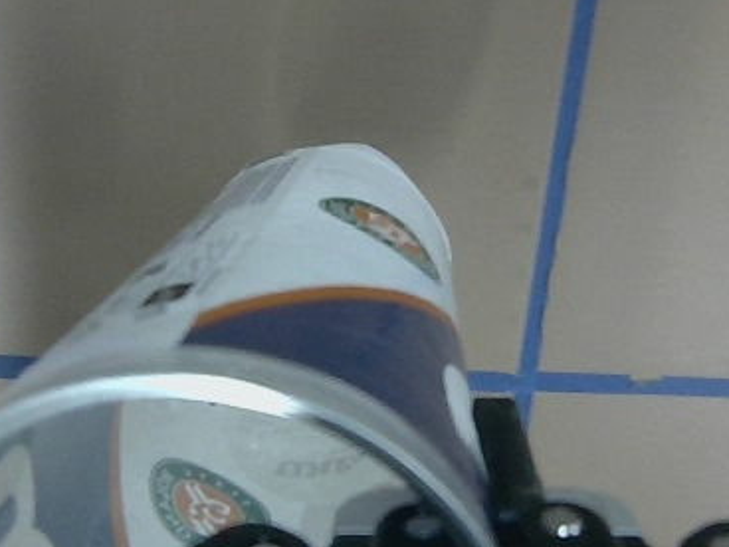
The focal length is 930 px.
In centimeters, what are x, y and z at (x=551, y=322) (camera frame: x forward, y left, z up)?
(42.2, -8.5, -2.2)

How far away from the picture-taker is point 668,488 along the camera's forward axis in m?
0.463

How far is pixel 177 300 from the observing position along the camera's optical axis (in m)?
0.143

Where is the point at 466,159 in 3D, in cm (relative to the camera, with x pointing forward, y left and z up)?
(39.0, -4.3, 4.8)

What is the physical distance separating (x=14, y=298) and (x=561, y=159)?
0.759 ft

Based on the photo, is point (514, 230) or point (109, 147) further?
point (514, 230)

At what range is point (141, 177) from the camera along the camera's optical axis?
36.3cm

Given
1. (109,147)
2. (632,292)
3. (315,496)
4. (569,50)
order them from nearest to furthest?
(315,496) < (109,147) < (569,50) < (632,292)

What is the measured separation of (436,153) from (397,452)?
28.1cm

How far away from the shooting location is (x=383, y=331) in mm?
140

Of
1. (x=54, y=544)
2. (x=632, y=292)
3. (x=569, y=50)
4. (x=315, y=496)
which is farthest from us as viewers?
(x=632, y=292)

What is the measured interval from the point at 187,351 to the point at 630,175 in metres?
0.324

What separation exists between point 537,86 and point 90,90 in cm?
18.0

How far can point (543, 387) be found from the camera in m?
0.430

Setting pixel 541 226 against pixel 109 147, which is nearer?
pixel 109 147

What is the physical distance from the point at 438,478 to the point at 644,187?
1.062 ft

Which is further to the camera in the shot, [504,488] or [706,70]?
[706,70]

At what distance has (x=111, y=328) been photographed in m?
0.142

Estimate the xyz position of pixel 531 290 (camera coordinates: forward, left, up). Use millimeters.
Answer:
(414, -75, -7)

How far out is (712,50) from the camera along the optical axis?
1.311ft

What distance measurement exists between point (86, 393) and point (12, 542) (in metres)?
0.057

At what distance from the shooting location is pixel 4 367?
1.224 feet

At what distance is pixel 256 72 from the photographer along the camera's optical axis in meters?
0.360
